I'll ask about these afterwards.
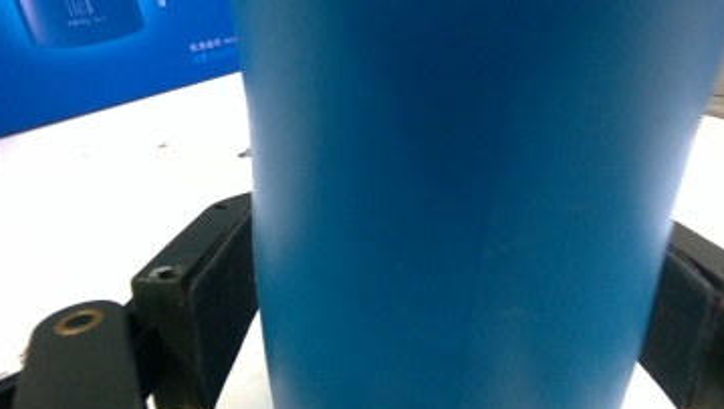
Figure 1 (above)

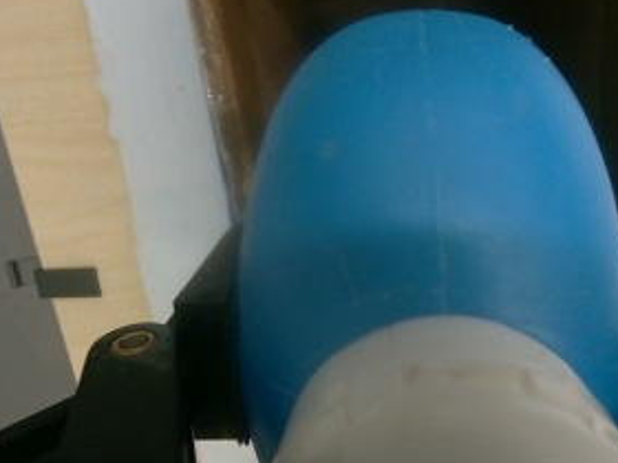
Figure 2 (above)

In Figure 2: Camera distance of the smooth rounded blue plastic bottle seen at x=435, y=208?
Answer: Looks like 67 mm.
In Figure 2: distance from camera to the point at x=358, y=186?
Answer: Roughly 71 mm.
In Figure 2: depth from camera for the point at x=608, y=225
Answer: Roughly 70 mm from the viewpoint.
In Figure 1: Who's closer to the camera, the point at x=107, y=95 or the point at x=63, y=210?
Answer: It looks like the point at x=63, y=210 is nearer.
